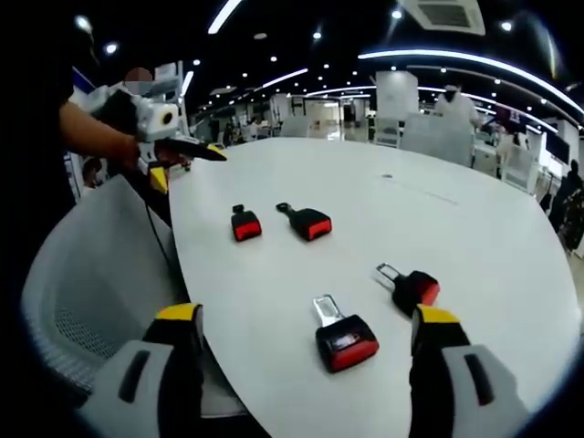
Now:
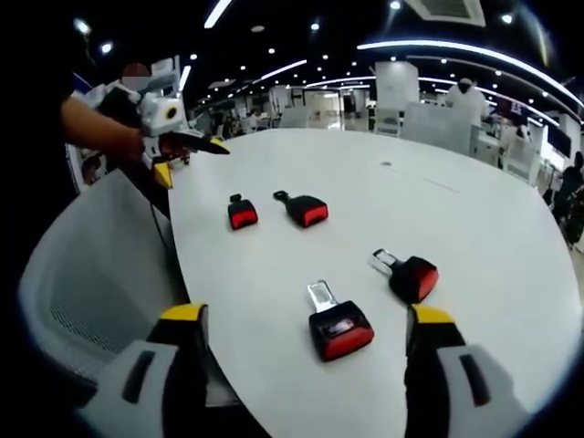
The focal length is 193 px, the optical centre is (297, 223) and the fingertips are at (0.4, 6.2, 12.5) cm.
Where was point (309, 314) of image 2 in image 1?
[316, 328]
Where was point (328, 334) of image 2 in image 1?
[335, 347]
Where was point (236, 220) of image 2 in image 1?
[240, 232]
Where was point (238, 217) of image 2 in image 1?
[242, 229]
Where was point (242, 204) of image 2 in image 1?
[245, 216]
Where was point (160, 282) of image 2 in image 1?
[161, 293]
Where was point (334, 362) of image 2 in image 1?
[340, 373]
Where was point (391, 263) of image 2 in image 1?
[394, 277]
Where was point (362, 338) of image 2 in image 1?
[368, 350]
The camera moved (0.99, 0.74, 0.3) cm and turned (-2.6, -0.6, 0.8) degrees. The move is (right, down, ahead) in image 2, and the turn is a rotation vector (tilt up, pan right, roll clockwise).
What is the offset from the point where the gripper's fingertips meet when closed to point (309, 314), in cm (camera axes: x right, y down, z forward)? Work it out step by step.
Same point in image 1: (316, 328)
Lens distortion: noticeable, but triangulation still works here
Corrected for the turn = (316, 328) rotated by (2.6, 0.6, -0.8) degrees = (319, 317)
Disparity in x = 319 - 309 = 10 px
Pixels from centre = 319 - 297 = 22 px
Depth = (focal length * move right - pixels from centre * move ahead) / disparity = (193 * 0.99 - 22 * 0.3) / 10 = (191.07 - 6.6) / 10 = 184.47 / 10 = 18.4 cm
Right of the camera ≈ 1.2 cm
Down from the camera ≈ 9.4 cm
Offset = (right, down, depth) - fingertips = (1.2, 9.4, 18.4) - (0.4, 6.2, 12.5) = (0.8, 3.2, 5.9) cm
Is that point where the fingertips would close? no
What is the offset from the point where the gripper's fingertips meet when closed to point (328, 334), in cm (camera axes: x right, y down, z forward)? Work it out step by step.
Same point in image 1: (335, 347)
Lens distortion: too large to triangulate
Depth ≈ 14.1 cm
Right of the camera ≈ 2.6 cm
Down from the camera ≈ 9.2 cm
Offset = (right, down, depth) - fingertips = (2.6, 9.2, 14.1) - (0.4, 6.2, 12.5) = (2.2, 3.0, 1.6) cm
Is that point where the fingertips would close? no
